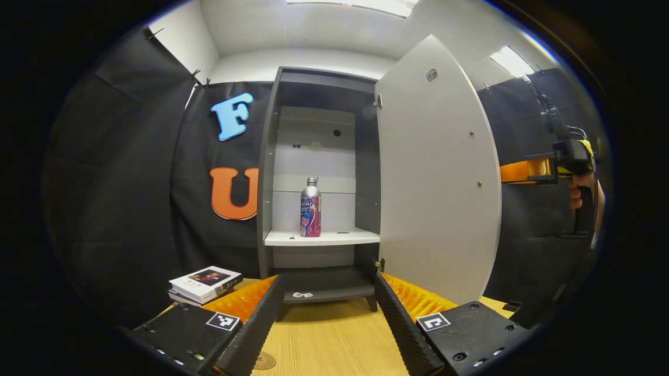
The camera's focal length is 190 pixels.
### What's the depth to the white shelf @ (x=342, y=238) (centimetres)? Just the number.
48.9

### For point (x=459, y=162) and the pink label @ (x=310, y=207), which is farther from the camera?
pink label @ (x=310, y=207)

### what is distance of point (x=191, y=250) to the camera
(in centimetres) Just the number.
70.3

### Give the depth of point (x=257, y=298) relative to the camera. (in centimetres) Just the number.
9.9

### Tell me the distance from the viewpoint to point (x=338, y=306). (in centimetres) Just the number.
55.7

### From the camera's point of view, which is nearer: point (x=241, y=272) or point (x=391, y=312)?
point (x=391, y=312)

